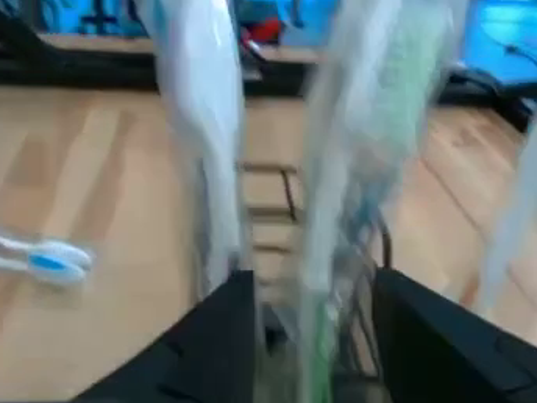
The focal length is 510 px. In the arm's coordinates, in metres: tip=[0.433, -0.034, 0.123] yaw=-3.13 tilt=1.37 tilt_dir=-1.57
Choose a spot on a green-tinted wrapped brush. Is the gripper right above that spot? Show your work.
Green-tinted wrapped brush: pixel (348, 167)
Where the gripper would land: (324, 297)
Offset right in the picture ~ 0.004 m
Offset up in the picture ~ 0.015 m
Picture right, in the arm's axes = (cos(yaw), sin(yaw)) = (cos(-3.13), sin(-3.13)) = (-1.000, -0.012)
Picture up, in the arm's axes = (-sin(yaw), cos(yaw)) = (0.012, -1.000)
Move = offset right * picture right + offset up * picture up = 0.004 * (-1.000, -0.012) + 0.015 * (0.012, -1.000) = (-0.004, -0.015) m
Goal = tip + move = (0.433, -0.034) + (-0.004, -0.015) = (0.429, -0.049) m
Distance to move = sqrt((-0.004)**2 + (-0.015)**2) = 0.016 m
Lined up (within 0.02 m)? 0.016 < 0.02, so yes
